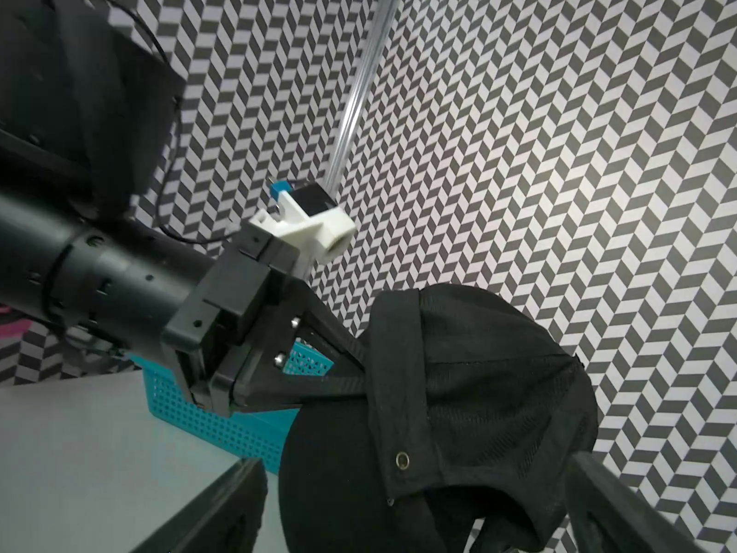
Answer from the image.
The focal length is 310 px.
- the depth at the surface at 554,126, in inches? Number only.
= 19.3
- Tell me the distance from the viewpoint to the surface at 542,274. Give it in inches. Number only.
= 19.2
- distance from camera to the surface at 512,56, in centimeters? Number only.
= 54.0
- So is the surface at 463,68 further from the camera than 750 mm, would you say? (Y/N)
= N
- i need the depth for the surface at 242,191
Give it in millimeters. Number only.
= 685
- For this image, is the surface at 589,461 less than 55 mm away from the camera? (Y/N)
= N
